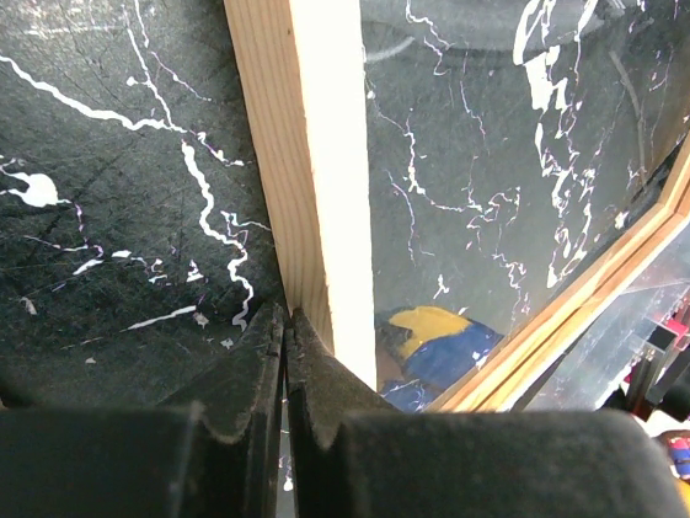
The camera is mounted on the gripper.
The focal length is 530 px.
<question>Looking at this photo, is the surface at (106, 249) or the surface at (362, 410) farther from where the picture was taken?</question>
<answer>surface at (106, 249)</answer>
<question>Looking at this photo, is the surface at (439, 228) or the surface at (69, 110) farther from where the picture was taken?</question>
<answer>surface at (439, 228)</answer>
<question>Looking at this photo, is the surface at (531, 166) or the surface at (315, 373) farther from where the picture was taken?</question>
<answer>surface at (531, 166)</answer>
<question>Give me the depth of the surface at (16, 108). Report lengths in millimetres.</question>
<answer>77</answer>
